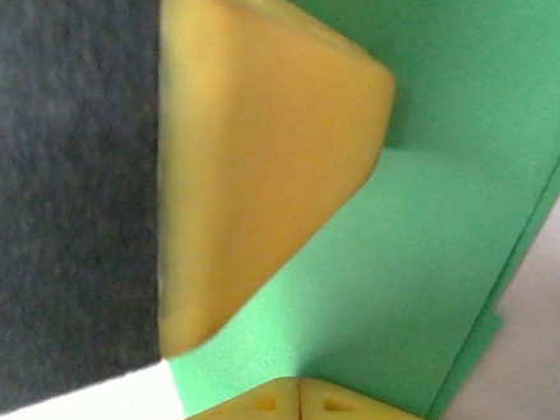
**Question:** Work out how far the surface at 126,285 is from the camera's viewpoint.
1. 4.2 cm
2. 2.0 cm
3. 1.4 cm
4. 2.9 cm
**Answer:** 1. 4.2 cm

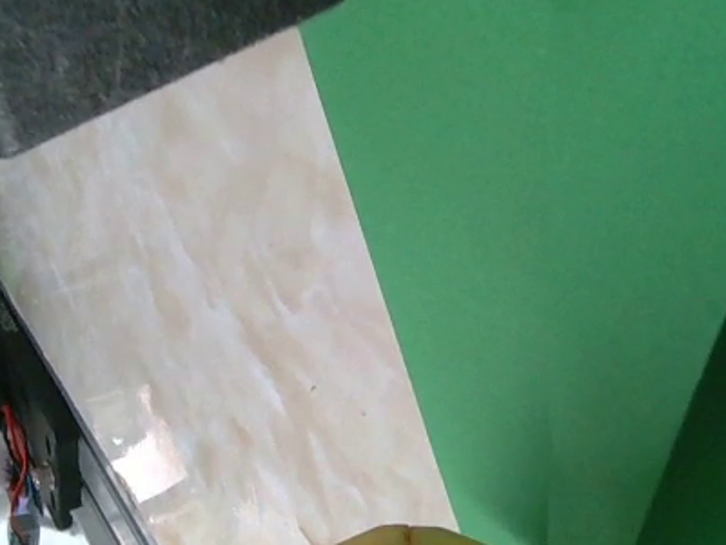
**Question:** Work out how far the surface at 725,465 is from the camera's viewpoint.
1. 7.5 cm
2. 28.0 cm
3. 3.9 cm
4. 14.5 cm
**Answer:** 1. 7.5 cm

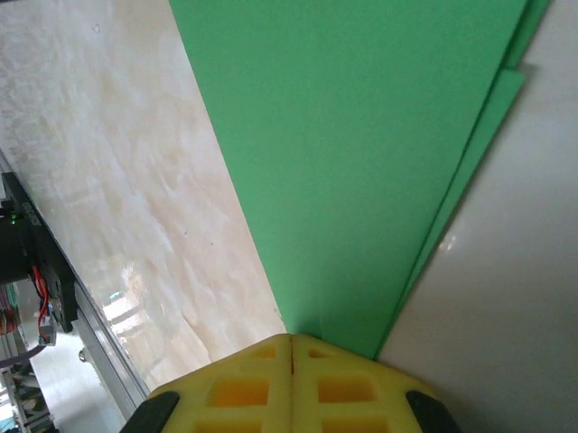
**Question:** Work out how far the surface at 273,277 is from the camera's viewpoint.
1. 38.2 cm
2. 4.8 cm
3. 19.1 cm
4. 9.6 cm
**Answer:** 4. 9.6 cm

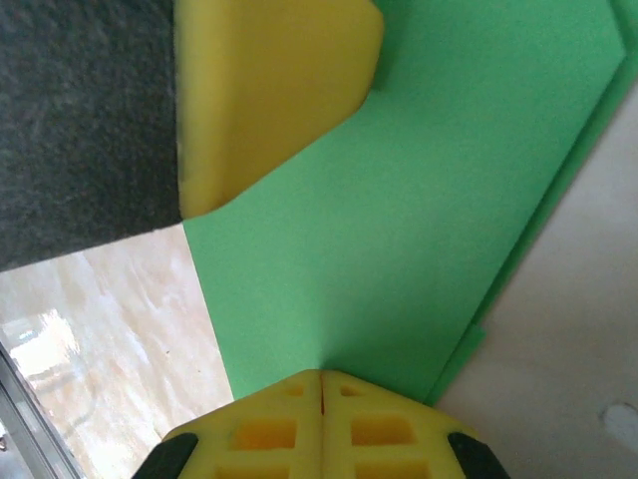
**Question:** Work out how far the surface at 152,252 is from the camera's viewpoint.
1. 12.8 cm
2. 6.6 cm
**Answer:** 1. 12.8 cm

